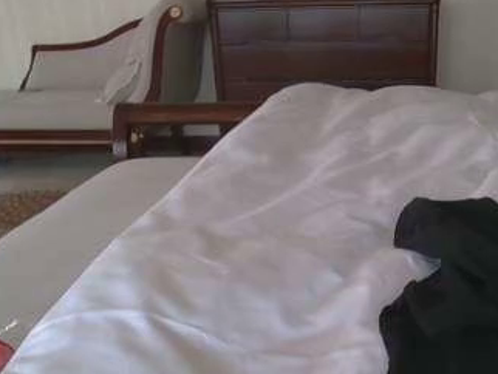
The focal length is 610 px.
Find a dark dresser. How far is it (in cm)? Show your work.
Pixel: (351, 39)
Endpoints: (213, 50), (436, 35)
Span in the image = √((436 - 213)² + (50 - 35)²) = 224 px
Real span ≈ 113.0 cm
Depth = focal length · real span / span in the image = 610 · 113.0 / 224 = 307.7 cm
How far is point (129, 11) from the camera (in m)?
3.507
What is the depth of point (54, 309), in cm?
46.7
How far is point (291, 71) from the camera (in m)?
3.131
